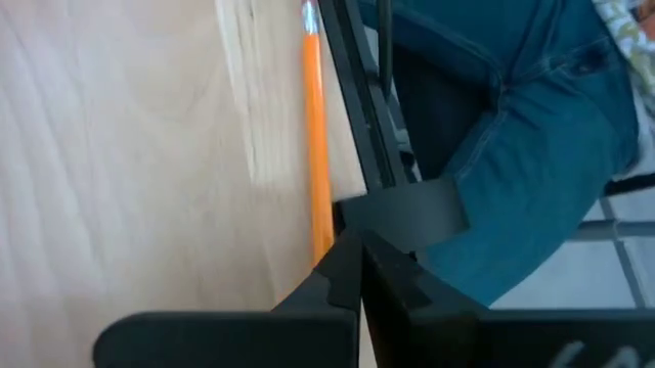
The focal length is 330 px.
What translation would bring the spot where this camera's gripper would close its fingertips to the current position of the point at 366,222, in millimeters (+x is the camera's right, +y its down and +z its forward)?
(3, -6, 11)

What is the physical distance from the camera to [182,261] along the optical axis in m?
0.103

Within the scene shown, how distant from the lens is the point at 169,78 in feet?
0.373

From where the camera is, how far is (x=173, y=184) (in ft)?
0.351

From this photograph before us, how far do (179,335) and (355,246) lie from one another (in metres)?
0.059

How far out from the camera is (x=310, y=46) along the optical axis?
0.433 ft

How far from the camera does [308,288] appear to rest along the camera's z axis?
0.219 ft

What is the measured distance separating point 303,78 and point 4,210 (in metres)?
0.102

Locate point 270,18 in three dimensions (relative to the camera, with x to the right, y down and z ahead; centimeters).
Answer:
(-2.4, -6.8, 13.3)

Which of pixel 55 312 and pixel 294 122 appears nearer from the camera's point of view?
pixel 55 312

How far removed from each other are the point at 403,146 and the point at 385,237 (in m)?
0.046

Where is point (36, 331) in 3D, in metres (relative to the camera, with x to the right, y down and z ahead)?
(-0.078, 0.038, 0.087)

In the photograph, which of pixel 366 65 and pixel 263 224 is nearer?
pixel 263 224

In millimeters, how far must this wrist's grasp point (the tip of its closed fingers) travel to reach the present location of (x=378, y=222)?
15

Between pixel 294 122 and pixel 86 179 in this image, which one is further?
pixel 294 122

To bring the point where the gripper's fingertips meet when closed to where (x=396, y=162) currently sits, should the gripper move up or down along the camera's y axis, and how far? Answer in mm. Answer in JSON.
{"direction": "up", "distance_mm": 29}

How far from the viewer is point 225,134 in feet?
0.382

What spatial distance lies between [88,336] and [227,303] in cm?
3.7

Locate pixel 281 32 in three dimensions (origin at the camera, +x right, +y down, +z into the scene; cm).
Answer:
(-1.9, -6.3, 13.3)

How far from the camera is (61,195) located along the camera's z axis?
9.6cm

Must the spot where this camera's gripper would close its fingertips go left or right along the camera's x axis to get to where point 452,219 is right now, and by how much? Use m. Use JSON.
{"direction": "right", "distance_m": 0.040}

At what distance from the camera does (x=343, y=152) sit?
131mm

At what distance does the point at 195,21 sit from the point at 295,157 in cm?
6.2

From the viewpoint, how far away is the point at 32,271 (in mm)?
90

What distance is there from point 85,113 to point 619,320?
0.132 m
